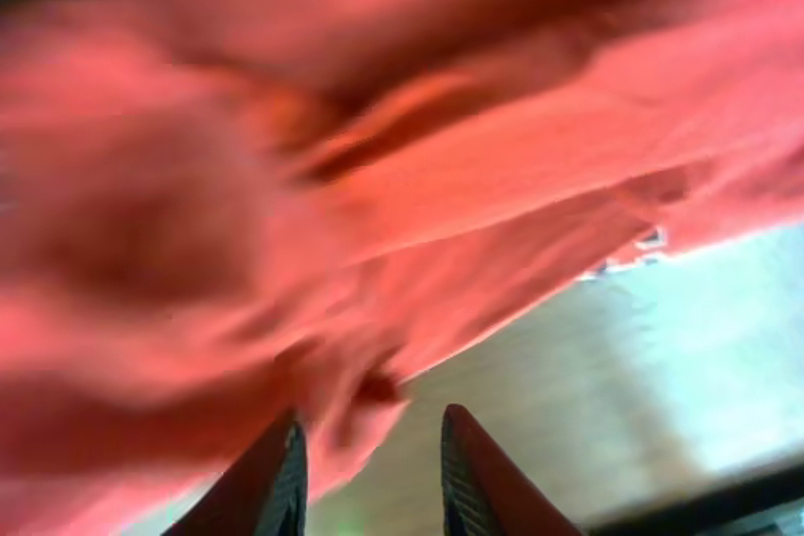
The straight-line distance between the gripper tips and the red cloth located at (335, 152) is 6.5 centimeters.
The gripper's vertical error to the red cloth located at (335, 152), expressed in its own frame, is 3.8 centimeters up.
